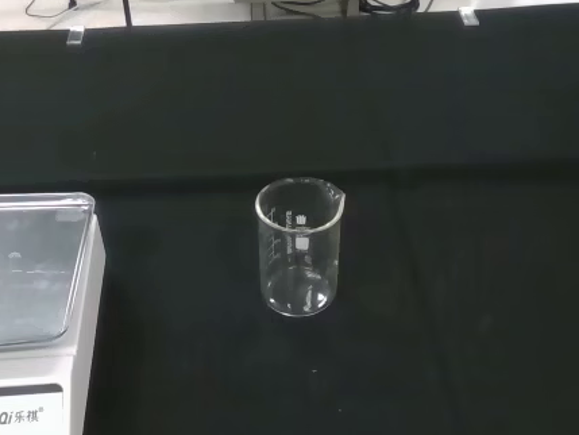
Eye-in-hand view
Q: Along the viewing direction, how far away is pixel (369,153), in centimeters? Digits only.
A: 85
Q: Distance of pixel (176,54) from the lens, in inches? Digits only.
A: 39
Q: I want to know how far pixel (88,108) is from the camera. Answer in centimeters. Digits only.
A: 89
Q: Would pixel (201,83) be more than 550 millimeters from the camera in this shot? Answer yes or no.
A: Yes
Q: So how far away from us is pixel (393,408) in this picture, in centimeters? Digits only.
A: 61
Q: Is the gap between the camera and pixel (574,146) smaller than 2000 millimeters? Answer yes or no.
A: Yes
